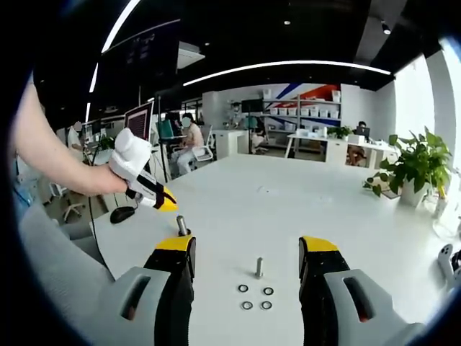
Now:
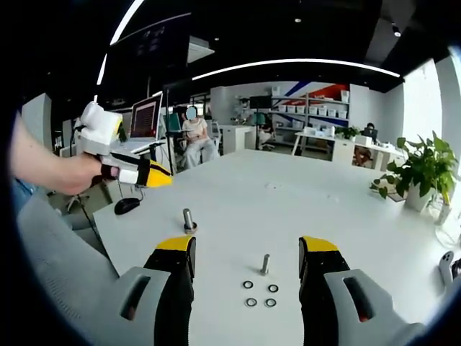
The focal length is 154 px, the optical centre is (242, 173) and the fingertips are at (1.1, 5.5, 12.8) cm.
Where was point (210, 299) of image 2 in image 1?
[208, 303]
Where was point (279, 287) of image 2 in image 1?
[274, 289]
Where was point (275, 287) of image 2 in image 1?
[270, 290]
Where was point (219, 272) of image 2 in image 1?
[214, 276]
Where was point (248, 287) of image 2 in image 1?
[243, 290]
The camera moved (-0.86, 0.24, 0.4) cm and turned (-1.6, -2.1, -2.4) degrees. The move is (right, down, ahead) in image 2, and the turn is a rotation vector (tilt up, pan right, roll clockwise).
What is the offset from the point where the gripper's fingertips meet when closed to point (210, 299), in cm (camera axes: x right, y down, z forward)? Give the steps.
Match in image 1: (208, 303)
Lens distortion: too large to triangulate
Depth ≈ 19.0 cm
Right of the camera ≈ -5.5 cm
Down from the camera ≈ 21.3 cm
From the fingertips = (right, down, depth) - fingertips = (-5.5, 21.3, 19.0) - (1.1, 5.5, 12.8) = (-6.6, 15.8, 6.2) cm
Between the fingers? no
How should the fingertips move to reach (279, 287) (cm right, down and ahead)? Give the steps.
Match in image 1: (274, 289)
Lens distortion: too large to triangulate
Depth ≈ 21.4 cm
Right of the camera ≈ 6.5 cm
Down from the camera ≈ 20.4 cm
From the fingertips = (right, down, depth) - fingertips = (6.5, 20.4, 21.4) - (1.1, 5.5, 12.8) = (5.4, 14.9, 8.6) cm
Between the fingers? no
